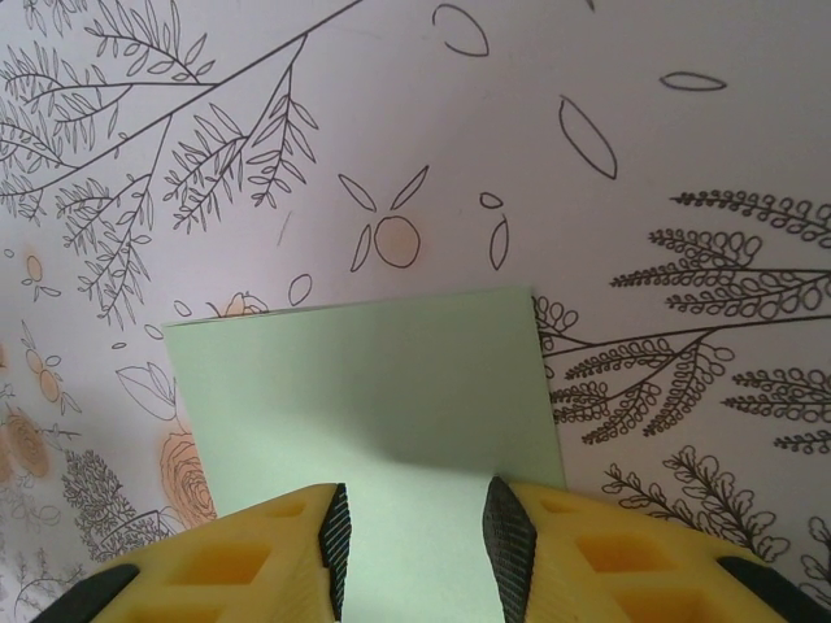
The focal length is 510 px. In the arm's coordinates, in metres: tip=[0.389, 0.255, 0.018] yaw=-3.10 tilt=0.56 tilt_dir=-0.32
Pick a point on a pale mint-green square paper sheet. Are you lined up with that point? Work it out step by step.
Pale mint-green square paper sheet: pixel (405, 401)
Spot straight below the gripper: (439, 489)
Gap right in the picture ≈ -0.007 m
Gap up in the picture ≈ 0.017 m
Picture right, in the arm's axes = (cos(yaw), sin(yaw)) = (cos(-3.10), sin(-3.10)) = (-0.999, -0.042)
Picture up, in the arm's axes = (-sin(yaw), cos(yaw)) = (0.042, -0.999)
Move = gap right × picture right + gap up × picture up = -0.007 × (-0.999, -0.042) + 0.017 × (0.042, -0.999) = (0.008, -0.017) m
New position = tip + move = (0.389, 0.255) + (0.008, -0.017) = (0.397, 0.238) m
Length of the move = √(0.008² + (-0.017)²) = 0.019 m
Lined up (within 0.02 m)? 0.019 < 0.02, so yes
